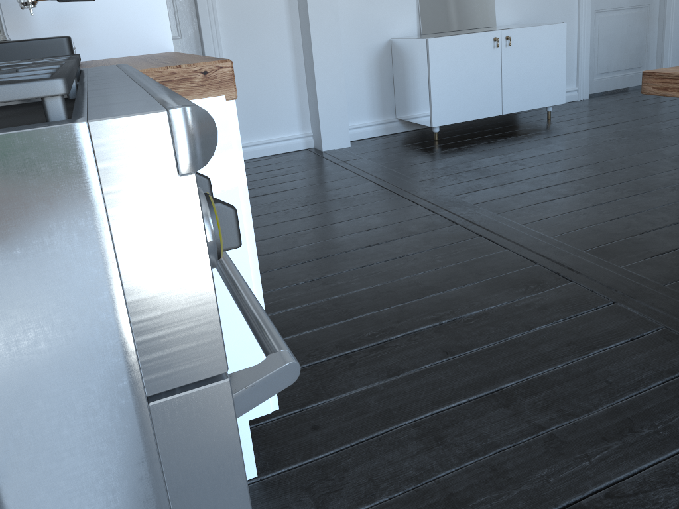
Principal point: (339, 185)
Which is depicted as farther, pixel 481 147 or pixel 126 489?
pixel 481 147

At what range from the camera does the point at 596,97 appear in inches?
211

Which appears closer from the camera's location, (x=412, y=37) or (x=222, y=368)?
(x=222, y=368)

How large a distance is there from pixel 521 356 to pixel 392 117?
319cm

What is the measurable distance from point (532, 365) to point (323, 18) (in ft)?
9.92

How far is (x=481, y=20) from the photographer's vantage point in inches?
185

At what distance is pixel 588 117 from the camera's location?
454cm

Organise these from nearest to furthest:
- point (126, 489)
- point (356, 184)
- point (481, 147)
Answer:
point (126, 489)
point (356, 184)
point (481, 147)

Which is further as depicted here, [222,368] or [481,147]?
[481,147]

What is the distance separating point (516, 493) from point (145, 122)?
1.14 meters

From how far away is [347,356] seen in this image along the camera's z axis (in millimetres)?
1669

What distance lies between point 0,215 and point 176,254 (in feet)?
0.32

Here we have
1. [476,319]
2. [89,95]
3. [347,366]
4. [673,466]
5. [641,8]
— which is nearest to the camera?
[89,95]

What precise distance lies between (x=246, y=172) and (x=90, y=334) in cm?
354

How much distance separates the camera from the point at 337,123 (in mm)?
4235

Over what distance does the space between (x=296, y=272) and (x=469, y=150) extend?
2021 millimetres

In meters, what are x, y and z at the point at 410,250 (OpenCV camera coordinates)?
(0.29, 0.27, 2.36)

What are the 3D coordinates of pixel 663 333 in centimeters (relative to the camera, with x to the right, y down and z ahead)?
(91, 42, 164)

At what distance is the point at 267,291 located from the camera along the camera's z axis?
2123mm

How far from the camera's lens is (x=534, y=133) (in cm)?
418

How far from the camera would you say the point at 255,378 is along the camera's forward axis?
0.43m

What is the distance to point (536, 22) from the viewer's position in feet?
16.3

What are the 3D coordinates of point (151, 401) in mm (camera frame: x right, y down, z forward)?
(-122, 140, 379)
